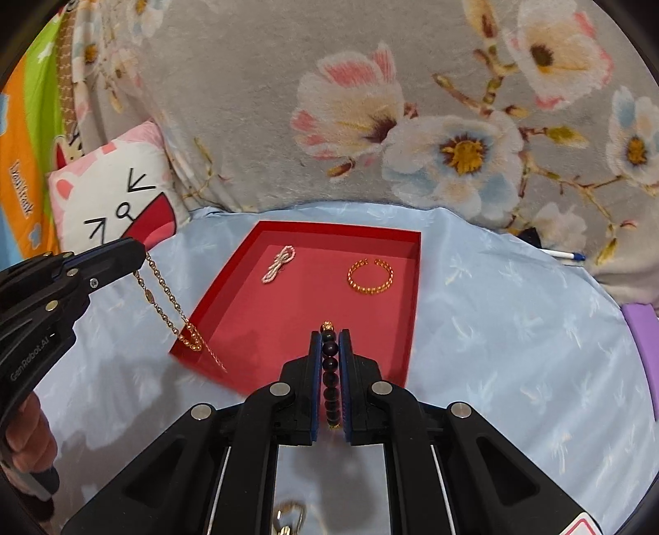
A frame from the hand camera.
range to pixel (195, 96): 0.329 meters
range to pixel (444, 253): 0.330 meters
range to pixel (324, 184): 0.432 meters
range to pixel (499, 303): 0.271 meters
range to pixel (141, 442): 0.184 meters
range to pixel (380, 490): 0.160 meters
